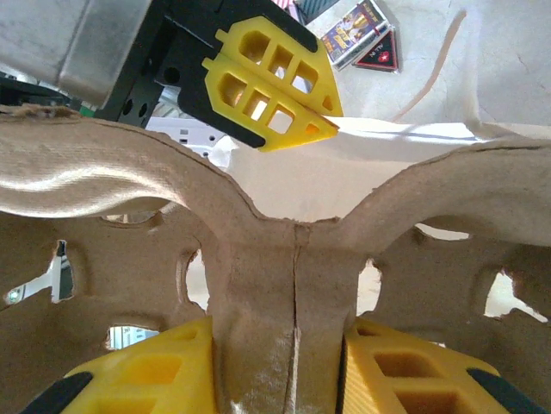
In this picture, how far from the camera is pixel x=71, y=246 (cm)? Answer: The distance from the camera to pixel x=71, y=246 comes out to 10.6 cm.
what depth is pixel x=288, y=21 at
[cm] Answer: The distance from the camera to pixel x=288, y=21 is 12.7 cm.
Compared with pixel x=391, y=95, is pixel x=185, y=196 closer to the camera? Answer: Yes.
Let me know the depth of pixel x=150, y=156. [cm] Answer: The distance from the camera to pixel x=150, y=156 is 7.1 cm.
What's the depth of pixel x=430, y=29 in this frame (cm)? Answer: In camera coordinates, pixel x=430, y=29 has a depth of 41.8 cm.
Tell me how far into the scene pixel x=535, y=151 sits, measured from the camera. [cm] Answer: Pixel x=535, y=151 is at a depth of 7.5 cm.
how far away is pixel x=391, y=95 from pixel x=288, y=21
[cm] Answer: Pixel x=391, y=95 lies at a distance from pixel x=288, y=21 of about 34.8 cm.
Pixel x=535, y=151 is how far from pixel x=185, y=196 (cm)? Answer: Between pixel x=185, y=196 and pixel x=535, y=151, the distance is 7.8 cm.
